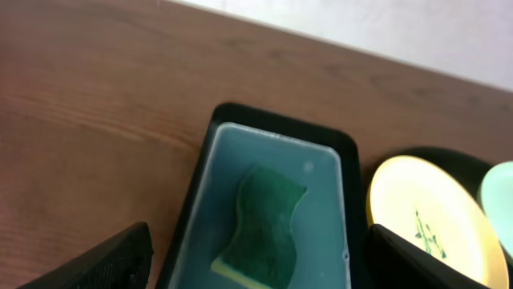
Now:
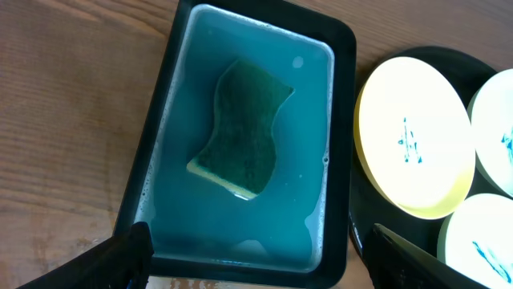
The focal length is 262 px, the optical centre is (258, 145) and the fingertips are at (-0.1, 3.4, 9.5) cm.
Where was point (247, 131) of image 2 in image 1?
[268, 229]
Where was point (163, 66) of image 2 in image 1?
[195, 171]
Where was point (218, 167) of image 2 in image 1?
[242, 264]
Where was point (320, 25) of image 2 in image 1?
[324, 134]
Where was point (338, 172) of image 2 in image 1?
[360, 269]
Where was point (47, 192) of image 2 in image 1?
out of view
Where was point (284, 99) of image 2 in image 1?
[299, 198]
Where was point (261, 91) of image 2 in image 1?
[279, 191]
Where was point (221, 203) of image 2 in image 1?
out of view
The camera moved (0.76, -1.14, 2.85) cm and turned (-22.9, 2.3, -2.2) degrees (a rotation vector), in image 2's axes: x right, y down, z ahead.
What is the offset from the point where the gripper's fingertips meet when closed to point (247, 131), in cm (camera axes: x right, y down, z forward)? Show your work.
In image 1: (268, 229)
Lens distortion: small
With the camera's turn undone = (268, 229) rotated by (22.9, -2.3, 2.2) degrees = (256, 122)
Shift in x = 256 − 247 = 9 px, too small to triangulate
Depth by eye ≈ 23.5 cm
Right of the camera = (x − centre x) × depth ÷ focal length = (247 − 258) × 23.5 ÷ 262 = -1.0 cm
Down from the camera = (y − centre y) × depth ÷ focal length = (131 − 145) × 23.5 ÷ 262 = -1.3 cm
From the fingertips = (right, down, depth) − fingertips = (-1.0, -1.3, 23.5) − (-0.1, 3.4, 9.5) = (-0.9, -4.7, 14.0) cm
Between the fingers? no
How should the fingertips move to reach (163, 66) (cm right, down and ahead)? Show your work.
In image 1: (195, 171)
Lens distortion: small
With the camera's turn undone = (195, 171) rotated by (22.9, -2.3, 2.2) degrees = (182, 61)
Shift in x = 182 − 163 = 19 px
Pixels from centre = 182 − 258 = -76 px
Depth = (focal length × move right − pixels from centre × move ahead) ÷ shift = (262 × 0.76 − (-76) × 2.85) ÷ 19 = (199.12 − (-216.6)) ÷ 19 = 415.72 ÷ 19 = 21.9 cm
Right of the camera = (x − centre x) × depth ÷ focal length = (163 − 258) × 21.9 ÷ 262 = -7.9 cm
Down from the camera = (y − centre y) × depth ÷ focal length = (66 − 145) × 21.9 ÷ 262 = -6.6 cm
From the fingertips = (right, down, depth) − fingertips = (-7.9, -6.6, 21.9) − (-0.1, 3.4, 9.5) = (-7.8, -10.0, 12.4) cm
Between the fingers? no
